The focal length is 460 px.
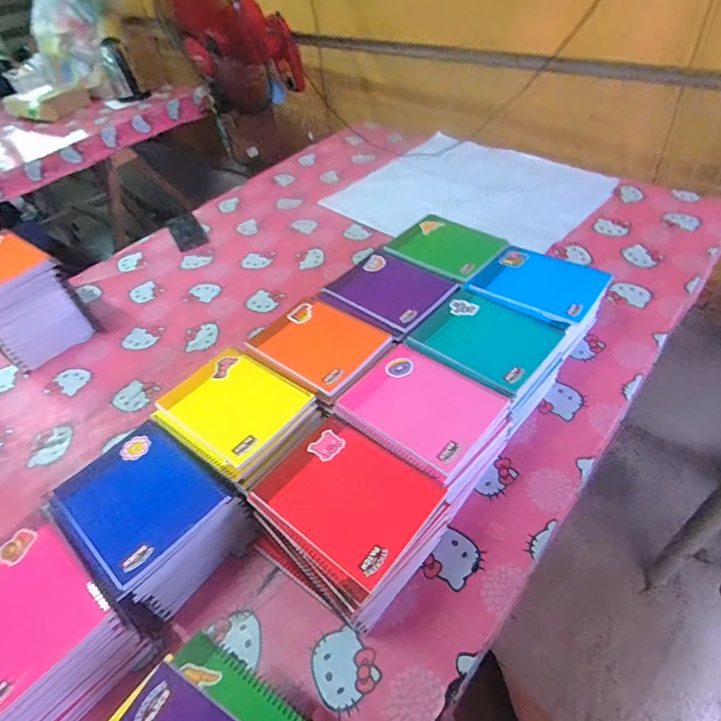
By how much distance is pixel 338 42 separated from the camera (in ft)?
5.708

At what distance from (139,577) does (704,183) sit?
159.1 centimetres

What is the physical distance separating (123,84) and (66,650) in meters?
2.515

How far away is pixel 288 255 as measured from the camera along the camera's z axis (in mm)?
1181

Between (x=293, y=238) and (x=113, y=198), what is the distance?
62.82 inches

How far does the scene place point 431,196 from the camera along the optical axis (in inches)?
51.20

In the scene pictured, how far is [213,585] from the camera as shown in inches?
24.77

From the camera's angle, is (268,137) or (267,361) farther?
(268,137)

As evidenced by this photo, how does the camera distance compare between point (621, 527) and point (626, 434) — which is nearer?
point (621, 527)

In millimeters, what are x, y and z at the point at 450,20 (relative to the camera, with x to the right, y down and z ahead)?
(342, -1246, 1748)

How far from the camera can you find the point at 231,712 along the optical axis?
16.45 inches

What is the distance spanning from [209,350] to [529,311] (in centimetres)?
62.8

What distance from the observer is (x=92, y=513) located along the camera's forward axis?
607 millimetres

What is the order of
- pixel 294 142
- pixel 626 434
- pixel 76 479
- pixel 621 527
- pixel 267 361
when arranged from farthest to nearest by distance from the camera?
pixel 294 142
pixel 626 434
pixel 621 527
pixel 267 361
pixel 76 479

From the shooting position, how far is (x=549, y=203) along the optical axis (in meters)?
1.202

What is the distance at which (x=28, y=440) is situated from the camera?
2.889 ft

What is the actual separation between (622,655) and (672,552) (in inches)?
15.91

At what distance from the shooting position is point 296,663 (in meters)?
0.540

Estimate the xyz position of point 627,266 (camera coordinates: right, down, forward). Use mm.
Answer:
(591, -205, 980)

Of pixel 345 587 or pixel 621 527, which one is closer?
pixel 345 587

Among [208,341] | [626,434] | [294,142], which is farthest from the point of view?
[294,142]

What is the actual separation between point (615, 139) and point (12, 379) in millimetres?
1626

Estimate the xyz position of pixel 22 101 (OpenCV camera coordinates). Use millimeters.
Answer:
(-1478, -1132, 2232)
